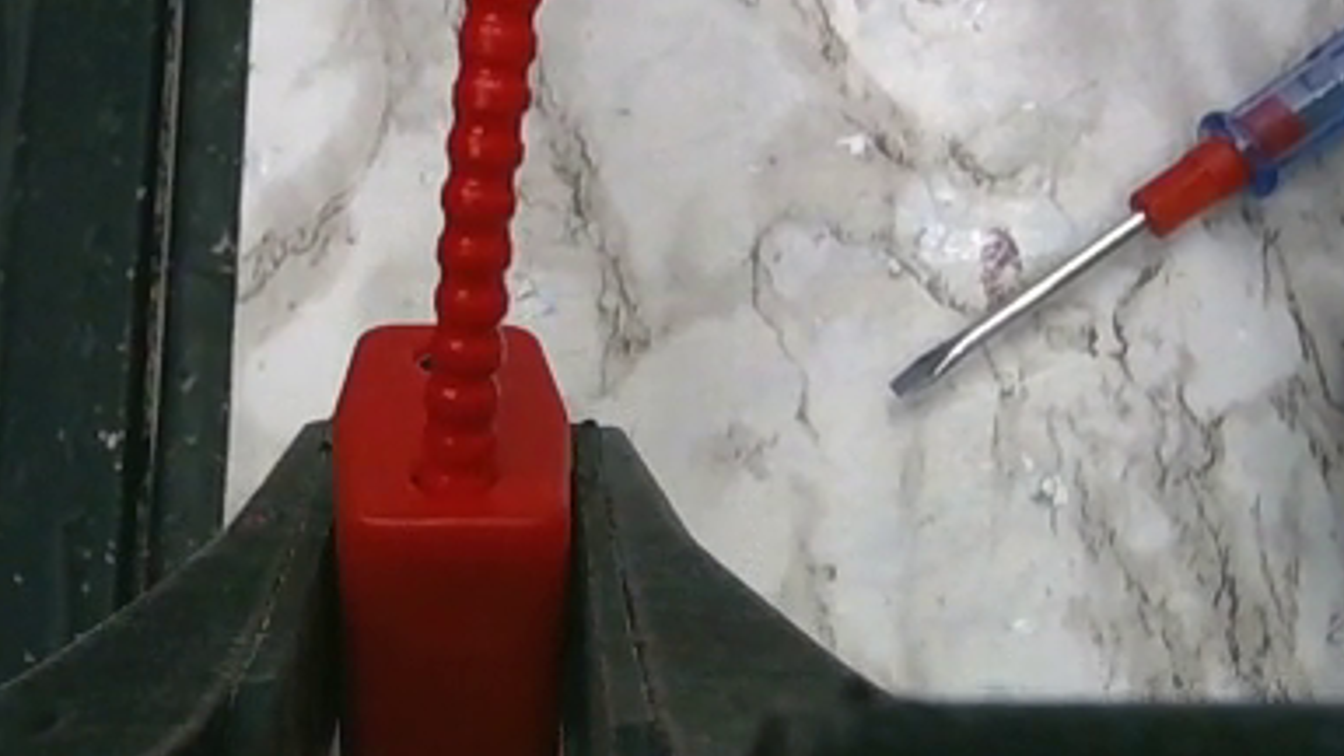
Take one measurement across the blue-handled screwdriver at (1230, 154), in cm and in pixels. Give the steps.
Physical span ≈ 2.1 cm
Edge pixels: (1206, 116), (1253, 190)
Span in the image = √((1253 − 1206)² + (190 − 116)²) = 88 px
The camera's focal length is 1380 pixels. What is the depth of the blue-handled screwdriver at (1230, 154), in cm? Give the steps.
Depth = focal length × physical span ÷ span in the image = 1380 × 2.1 ÷ 88 = 32.9 cm
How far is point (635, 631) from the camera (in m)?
0.09
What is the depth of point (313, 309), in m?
0.39
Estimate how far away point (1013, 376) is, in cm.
33.9
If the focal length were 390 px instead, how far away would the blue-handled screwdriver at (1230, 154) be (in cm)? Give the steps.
Depth = focal length × physical span ÷ span in the image = 390 × 2.1 ÷ 88 = 9.3 cm
